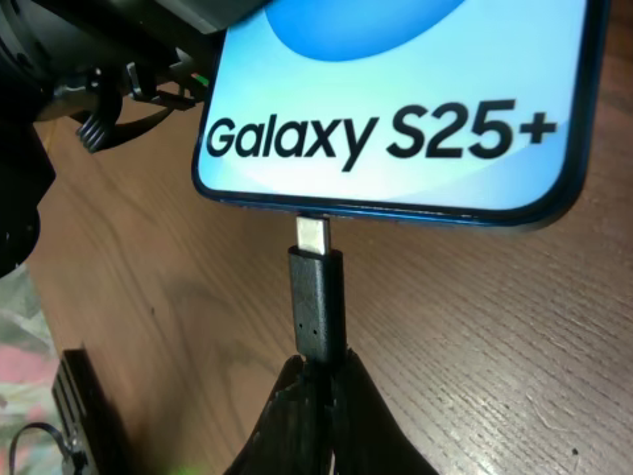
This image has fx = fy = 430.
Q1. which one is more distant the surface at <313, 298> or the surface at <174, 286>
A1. The surface at <174, 286>.

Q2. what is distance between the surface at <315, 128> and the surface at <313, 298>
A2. ~33 millimetres.

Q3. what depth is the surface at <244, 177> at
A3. ~86 millimetres.

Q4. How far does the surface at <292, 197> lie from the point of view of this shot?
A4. ~78 millimetres.

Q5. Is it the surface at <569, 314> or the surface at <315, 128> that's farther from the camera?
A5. The surface at <569, 314>.

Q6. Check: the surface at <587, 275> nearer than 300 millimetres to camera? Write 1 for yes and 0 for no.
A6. 1

